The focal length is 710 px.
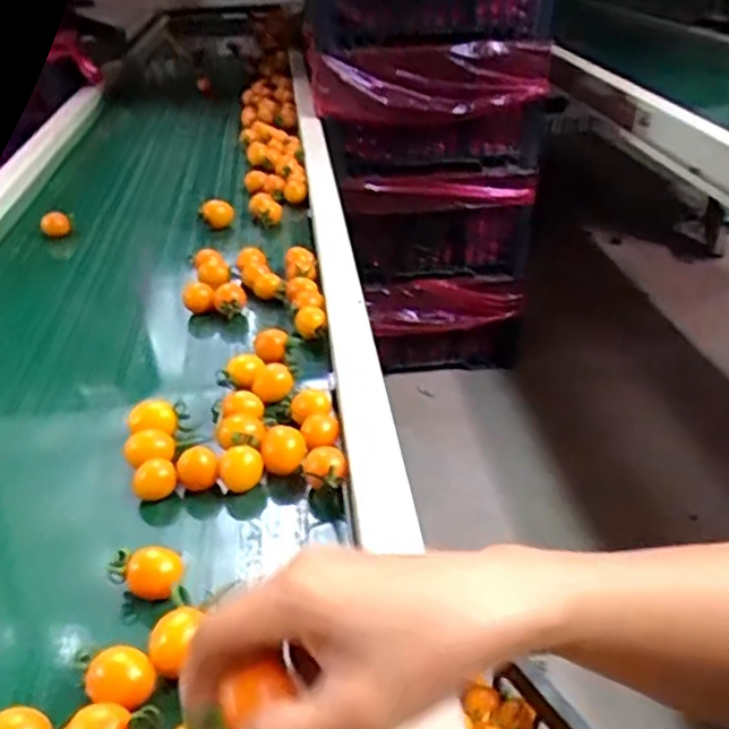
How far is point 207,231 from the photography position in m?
0.870

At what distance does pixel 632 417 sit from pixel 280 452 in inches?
42.76

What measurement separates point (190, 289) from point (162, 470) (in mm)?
258

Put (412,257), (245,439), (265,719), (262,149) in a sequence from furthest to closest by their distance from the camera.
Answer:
(412,257), (262,149), (245,439), (265,719)

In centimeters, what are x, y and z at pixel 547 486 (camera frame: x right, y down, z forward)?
(29.7, 19.8, 115.7)

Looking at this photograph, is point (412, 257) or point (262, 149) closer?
point (262, 149)

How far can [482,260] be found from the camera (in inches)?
53.75

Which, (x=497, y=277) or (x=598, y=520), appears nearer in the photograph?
(x=598, y=520)

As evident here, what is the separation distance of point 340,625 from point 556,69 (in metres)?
1.557

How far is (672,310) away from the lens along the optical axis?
1.694 metres

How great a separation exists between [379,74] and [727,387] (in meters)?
0.889

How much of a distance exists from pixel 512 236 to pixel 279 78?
56.8cm

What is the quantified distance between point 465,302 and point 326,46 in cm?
53.9

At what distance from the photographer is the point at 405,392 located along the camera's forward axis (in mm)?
1398

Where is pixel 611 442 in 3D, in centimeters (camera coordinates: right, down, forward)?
(49.5, 15.5, 142.4)

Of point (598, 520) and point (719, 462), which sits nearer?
point (598, 520)

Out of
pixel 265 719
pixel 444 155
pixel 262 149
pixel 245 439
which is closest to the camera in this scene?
pixel 265 719

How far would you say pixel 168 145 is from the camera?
3.681 ft

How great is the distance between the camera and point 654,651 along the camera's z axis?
0.291 metres

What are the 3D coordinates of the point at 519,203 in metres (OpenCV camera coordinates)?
(0.288, -0.300, 1.325)

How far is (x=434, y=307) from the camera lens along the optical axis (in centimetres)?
139.3

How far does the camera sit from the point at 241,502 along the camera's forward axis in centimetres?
50.4

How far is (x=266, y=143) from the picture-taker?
1096 millimetres
